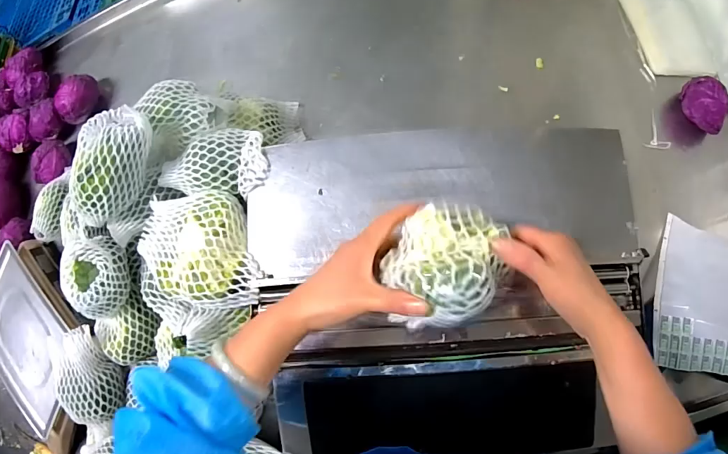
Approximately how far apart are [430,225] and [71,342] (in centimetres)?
57.3

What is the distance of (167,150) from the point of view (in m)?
0.61

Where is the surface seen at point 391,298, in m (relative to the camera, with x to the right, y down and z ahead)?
(0.022, 0.057, 0.343)

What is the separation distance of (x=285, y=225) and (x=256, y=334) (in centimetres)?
18.4

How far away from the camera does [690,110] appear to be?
60.9 cm

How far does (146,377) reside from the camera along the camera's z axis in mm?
329

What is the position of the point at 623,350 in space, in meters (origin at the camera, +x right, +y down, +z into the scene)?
(0.217, 0.097, 0.305)

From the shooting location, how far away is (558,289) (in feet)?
1.05

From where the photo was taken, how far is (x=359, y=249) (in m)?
0.38

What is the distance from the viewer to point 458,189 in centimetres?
51.1

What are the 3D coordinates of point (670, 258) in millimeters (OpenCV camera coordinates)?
(508, 31, 591)

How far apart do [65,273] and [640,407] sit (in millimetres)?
713

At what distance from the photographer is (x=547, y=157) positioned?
1.658 ft

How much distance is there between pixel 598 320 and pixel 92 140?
602 mm

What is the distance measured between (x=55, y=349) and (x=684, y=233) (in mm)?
1076

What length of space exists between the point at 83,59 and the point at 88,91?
18.6 centimetres

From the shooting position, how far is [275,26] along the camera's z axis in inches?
30.04

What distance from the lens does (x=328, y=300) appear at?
0.36 meters
